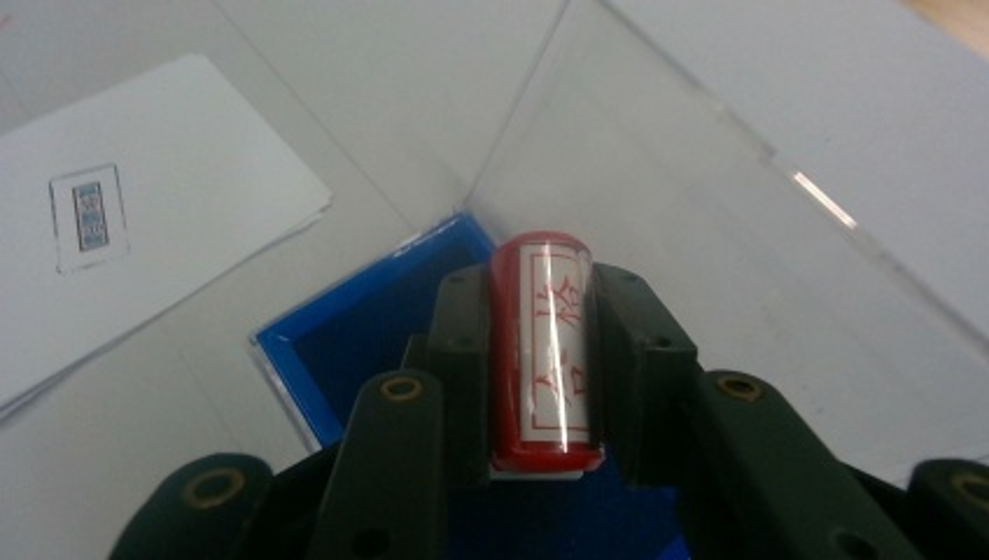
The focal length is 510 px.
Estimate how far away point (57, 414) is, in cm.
16.0
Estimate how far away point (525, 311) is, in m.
0.092
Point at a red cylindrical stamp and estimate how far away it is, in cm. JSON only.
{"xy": [544, 400], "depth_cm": 8.6}
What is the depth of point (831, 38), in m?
0.267
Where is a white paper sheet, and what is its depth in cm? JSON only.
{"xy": [115, 248], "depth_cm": 18.4}
